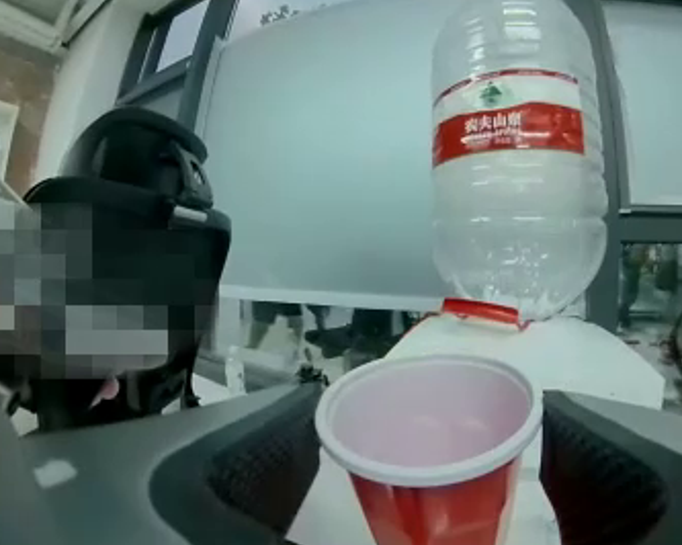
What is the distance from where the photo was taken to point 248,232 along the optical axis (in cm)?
127.9

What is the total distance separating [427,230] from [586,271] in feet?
2.135

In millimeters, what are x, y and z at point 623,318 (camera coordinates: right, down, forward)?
(847, 165, 695)

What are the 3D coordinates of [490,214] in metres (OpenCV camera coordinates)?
(0.153, -0.061, 0.291)

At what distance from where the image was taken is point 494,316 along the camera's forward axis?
0.304 m

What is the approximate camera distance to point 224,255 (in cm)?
74.6

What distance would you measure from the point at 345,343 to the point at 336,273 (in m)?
0.277

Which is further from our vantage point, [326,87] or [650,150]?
[326,87]

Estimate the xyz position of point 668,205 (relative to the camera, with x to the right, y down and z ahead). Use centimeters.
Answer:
(82.8, -16.2, 50.0)

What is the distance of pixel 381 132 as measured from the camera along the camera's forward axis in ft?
3.159

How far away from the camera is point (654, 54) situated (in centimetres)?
47.3

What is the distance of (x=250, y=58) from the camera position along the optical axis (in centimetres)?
127.6

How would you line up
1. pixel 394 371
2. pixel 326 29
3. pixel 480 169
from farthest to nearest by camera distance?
pixel 326 29 > pixel 480 169 > pixel 394 371

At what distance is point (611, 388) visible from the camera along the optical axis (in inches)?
7.99

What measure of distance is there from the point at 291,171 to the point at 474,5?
36.57 inches

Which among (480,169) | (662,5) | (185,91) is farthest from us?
(185,91)

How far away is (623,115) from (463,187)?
2.462ft

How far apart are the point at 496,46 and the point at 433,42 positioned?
30.76 inches

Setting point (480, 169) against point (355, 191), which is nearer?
point (480, 169)

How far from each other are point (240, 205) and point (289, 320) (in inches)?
19.98

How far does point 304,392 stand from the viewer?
92mm

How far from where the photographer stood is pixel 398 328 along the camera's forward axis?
104.8cm

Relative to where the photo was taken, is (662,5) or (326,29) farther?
(326,29)
